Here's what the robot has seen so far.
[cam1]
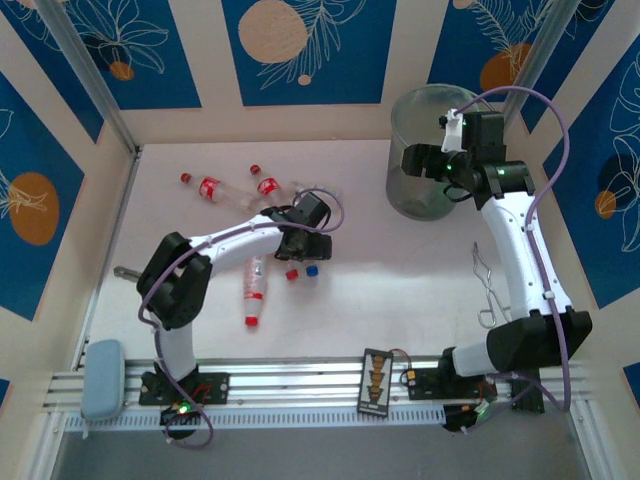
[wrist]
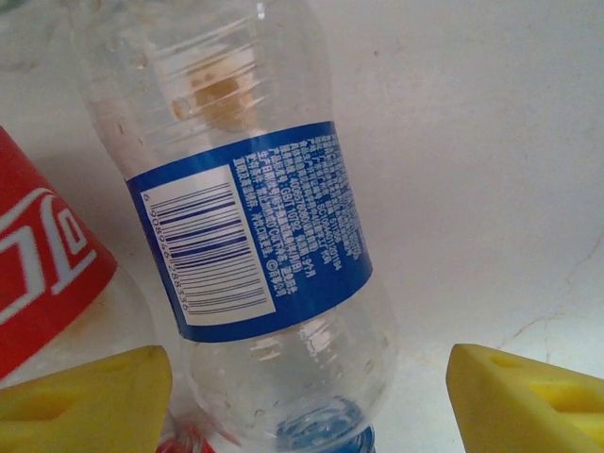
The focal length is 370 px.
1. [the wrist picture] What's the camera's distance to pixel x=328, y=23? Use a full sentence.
In camera coordinates, pixel x=328, y=23 has a depth of 13.2 cm.
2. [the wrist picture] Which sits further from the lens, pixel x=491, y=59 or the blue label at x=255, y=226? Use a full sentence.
In terms of distance to the camera, between the blue label at x=255, y=226 and pixel x=491, y=59 the larger belongs to pixel x=491, y=59.
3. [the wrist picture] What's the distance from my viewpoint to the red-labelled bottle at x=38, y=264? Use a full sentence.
Looking through the camera, the red-labelled bottle at x=38, y=264 is about 8.0 cm away.
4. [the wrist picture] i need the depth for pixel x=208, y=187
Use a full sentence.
The distance between the lens and pixel x=208, y=187 is 7.6 cm.
